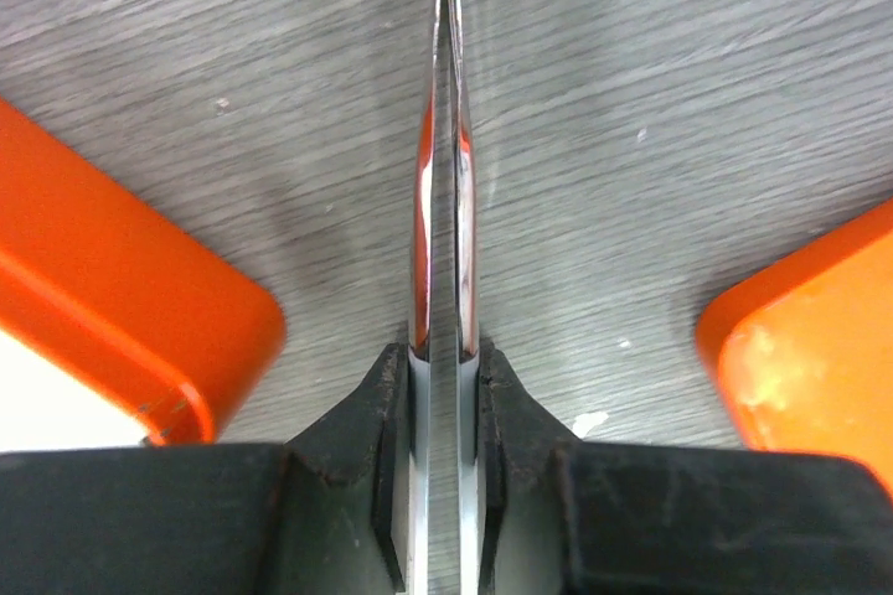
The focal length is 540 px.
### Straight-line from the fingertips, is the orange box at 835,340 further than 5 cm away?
Yes.

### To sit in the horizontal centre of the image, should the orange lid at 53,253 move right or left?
Right.

